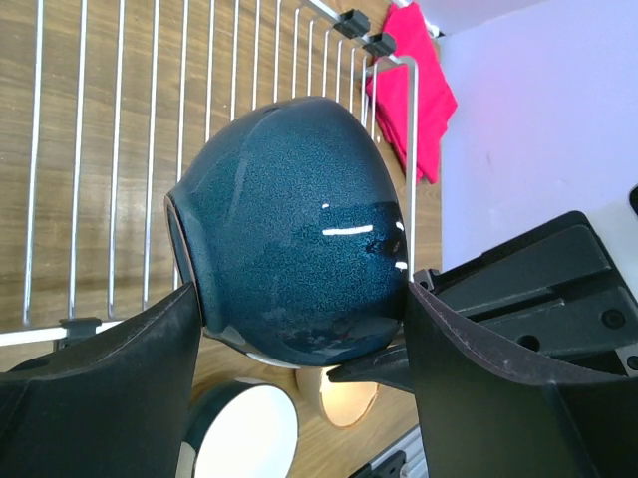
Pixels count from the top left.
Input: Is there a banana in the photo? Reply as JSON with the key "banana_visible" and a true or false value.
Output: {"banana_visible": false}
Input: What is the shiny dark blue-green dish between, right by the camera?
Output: It is between the two dark fingers of the gripper.
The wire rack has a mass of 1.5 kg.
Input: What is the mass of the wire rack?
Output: 1.5 kg
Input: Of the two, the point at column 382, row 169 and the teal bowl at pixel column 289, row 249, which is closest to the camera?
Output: The teal bowl at pixel column 289, row 249 is closer to the camera.
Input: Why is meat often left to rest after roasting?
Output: Resting lets the juices settle so that less runs out when the meat is cut.
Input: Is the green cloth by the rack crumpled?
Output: The cloth is pinkish red, not green.
